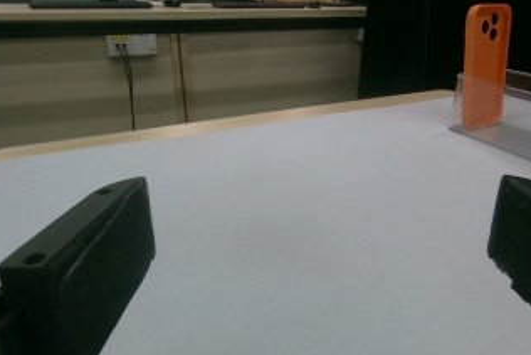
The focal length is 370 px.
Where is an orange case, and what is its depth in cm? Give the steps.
Pixel: (488, 27)
Edges: (482, 125), (489, 4)
Span in pixels = sqrt((489 - 482)^2 + (125 - 4)^2) = 121 px
Real span ≈ 14.8 cm
Distance = focal length * real span / span in pixels = 370 * 14.8 / 121 = 45.3 cm
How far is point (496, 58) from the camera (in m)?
0.465
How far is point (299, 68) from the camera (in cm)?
174.2
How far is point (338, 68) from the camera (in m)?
1.859
